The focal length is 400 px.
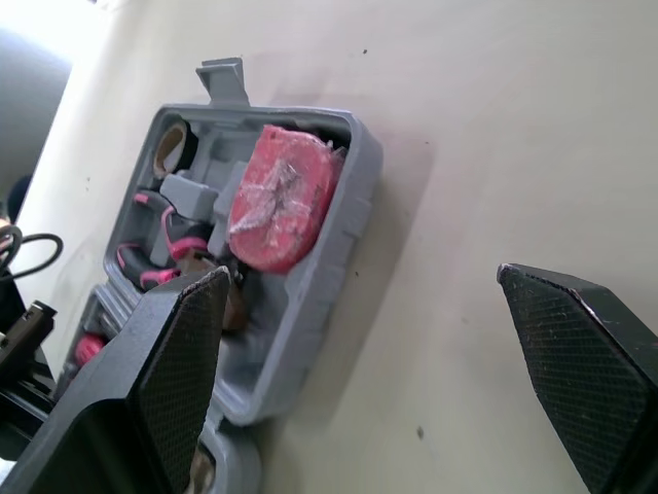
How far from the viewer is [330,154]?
5.64 inches

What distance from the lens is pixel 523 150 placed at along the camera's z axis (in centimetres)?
11.7

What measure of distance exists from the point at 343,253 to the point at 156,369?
0.09 m

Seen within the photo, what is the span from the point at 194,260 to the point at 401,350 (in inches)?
4.48

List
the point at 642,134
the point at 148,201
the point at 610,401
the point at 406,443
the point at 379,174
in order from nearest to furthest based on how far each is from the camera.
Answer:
the point at 610,401 < the point at 642,134 < the point at 406,443 < the point at 379,174 < the point at 148,201

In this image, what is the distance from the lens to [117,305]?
9.76 inches

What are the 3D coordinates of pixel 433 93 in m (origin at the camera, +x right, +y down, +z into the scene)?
(0.036, -0.055, 0.141)

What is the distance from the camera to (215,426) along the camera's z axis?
0.15m

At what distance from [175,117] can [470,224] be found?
0.728ft

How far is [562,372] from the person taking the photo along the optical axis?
0.08m

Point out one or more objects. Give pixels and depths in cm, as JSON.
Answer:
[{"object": "red tape measure", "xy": [279, 201], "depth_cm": 15.6}, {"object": "case", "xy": [344, 232], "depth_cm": 14.4}]

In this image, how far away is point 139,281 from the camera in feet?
0.79

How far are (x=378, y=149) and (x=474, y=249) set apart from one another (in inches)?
1.96

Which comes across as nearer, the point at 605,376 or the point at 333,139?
the point at 605,376

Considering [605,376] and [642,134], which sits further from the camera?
[642,134]

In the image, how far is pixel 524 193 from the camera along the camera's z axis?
11.4cm

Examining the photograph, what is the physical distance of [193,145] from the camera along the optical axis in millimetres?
248

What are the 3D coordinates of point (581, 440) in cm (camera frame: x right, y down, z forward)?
(4.5, 3.4, 7.1)
